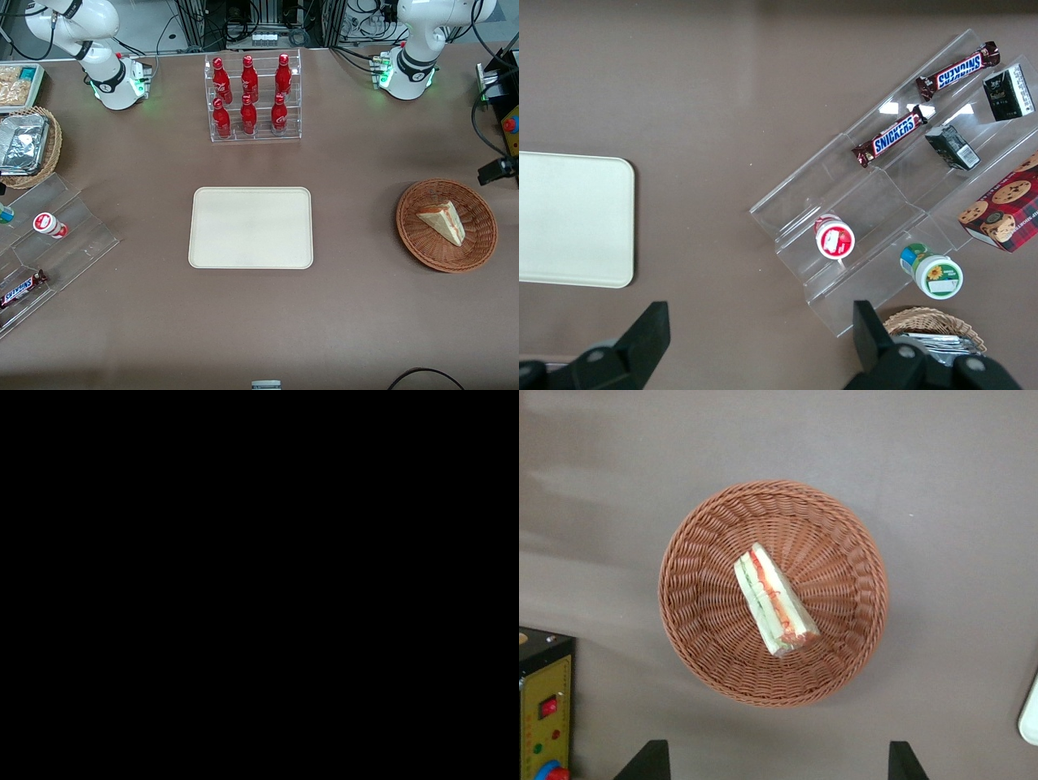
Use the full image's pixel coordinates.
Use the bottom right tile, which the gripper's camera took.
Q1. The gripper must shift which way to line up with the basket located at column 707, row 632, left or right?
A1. Looks like left.

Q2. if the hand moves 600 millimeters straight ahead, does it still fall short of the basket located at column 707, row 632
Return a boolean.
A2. False

